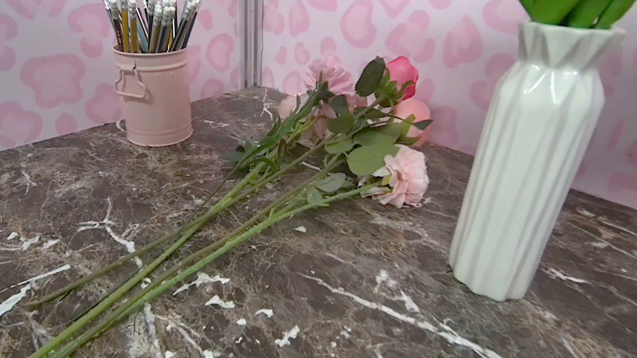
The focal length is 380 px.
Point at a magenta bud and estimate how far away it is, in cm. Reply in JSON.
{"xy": [404, 73], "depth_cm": 48.4}
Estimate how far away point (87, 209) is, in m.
0.381
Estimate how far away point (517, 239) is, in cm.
26.2
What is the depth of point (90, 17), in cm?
58.4
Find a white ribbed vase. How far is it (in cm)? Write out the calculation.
Location: (534, 156)
Edges: (480, 294), (574, 28)
Span in the image = √((574 − 480)² + (294 − 28)²) = 282 px
Physical span ≈ 17.9 cm
Depth = focal length × physical span / span in the image = 380 × 17.9 / 282 = 24.1 cm
